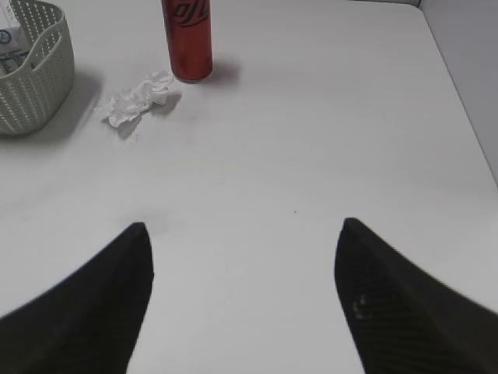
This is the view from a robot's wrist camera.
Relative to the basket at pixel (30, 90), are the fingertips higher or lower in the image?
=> lower
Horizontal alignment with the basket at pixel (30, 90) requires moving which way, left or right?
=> left
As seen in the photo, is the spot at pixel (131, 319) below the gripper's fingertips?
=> yes
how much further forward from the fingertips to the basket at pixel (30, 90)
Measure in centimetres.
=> 28.6 centimeters
